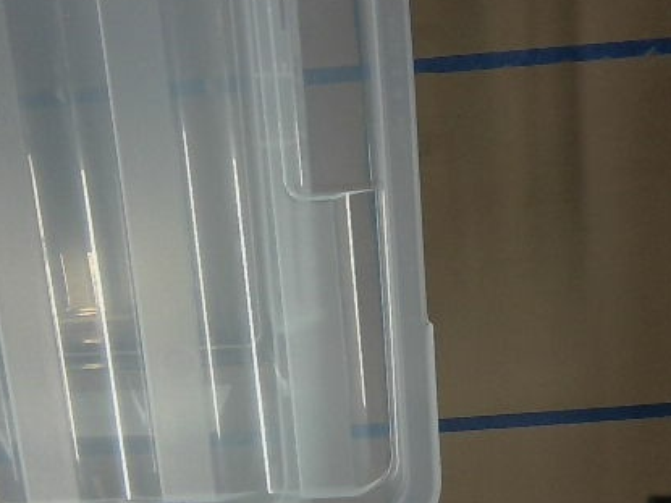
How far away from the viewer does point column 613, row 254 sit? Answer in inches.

19.0 in

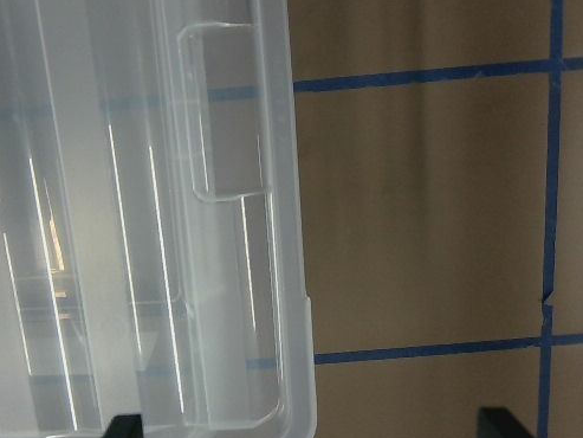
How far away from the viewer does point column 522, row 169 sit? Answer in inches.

18.5 in

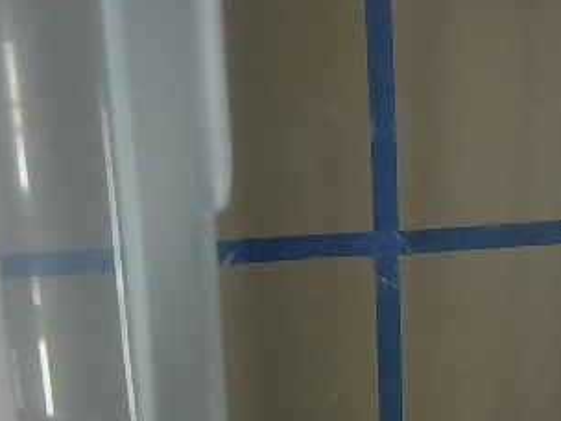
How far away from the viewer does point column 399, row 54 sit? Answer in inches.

12.5 in

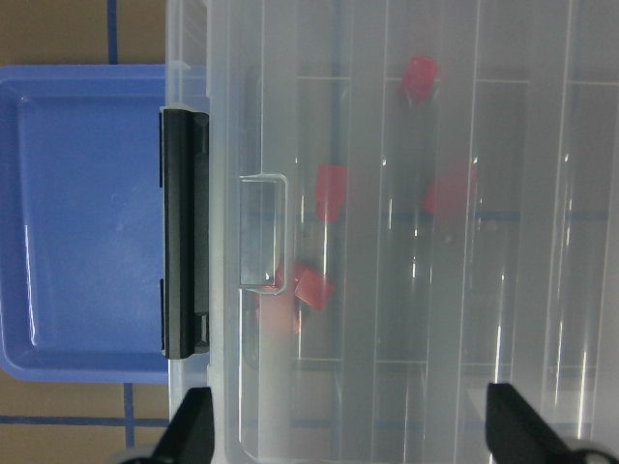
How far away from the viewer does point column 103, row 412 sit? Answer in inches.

19.8 in

